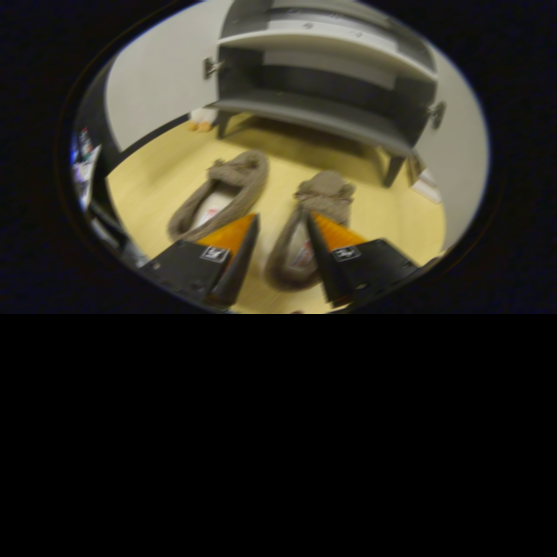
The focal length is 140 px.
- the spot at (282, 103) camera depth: 284 mm
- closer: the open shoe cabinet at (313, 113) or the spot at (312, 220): the spot at (312, 220)
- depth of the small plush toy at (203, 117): 393 mm
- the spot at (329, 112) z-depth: 265 mm
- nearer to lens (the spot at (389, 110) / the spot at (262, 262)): the spot at (262, 262)
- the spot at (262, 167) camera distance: 223 mm
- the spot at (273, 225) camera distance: 189 mm
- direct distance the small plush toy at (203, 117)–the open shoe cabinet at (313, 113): 355 mm
